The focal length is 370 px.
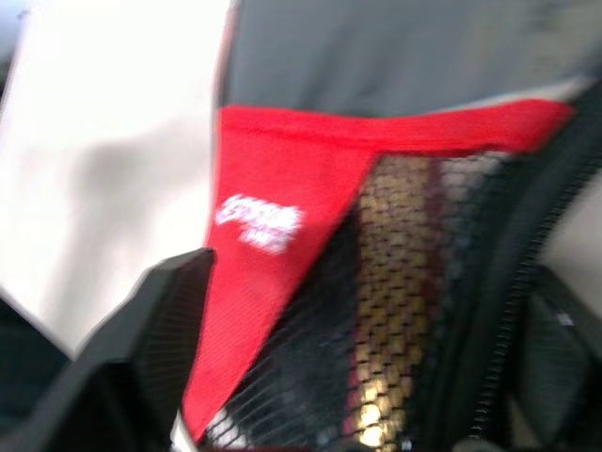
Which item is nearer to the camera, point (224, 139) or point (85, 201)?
point (224, 139)

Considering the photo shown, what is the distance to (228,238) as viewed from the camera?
0.516ft

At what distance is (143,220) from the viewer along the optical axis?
22.9 cm

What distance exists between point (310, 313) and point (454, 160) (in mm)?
61

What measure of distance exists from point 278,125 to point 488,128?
0.09 metres

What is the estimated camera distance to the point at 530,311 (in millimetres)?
74

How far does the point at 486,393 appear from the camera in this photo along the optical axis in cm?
7.8

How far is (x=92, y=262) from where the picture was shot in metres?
0.26

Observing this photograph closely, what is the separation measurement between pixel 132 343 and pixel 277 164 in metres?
0.10

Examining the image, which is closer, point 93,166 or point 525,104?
point 525,104

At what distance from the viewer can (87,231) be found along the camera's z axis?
0.27 meters

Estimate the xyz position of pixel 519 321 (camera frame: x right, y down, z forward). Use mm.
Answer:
(47, 20, 76)

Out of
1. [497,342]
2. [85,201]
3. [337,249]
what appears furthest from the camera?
[85,201]

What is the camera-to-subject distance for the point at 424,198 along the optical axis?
10.0cm

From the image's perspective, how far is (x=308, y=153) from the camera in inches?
5.57

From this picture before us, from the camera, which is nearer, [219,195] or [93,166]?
[219,195]

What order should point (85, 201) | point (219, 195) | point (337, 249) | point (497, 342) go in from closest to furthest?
point (497, 342) < point (337, 249) < point (219, 195) < point (85, 201)

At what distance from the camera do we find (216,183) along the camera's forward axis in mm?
173

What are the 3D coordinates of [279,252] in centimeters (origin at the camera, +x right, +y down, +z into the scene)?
(-0.6, 1.0, 13.7)

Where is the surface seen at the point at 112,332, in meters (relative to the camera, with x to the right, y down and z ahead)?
(-0.032, 0.019, 0.064)

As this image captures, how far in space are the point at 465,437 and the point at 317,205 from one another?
8.0cm

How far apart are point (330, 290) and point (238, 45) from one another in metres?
0.14
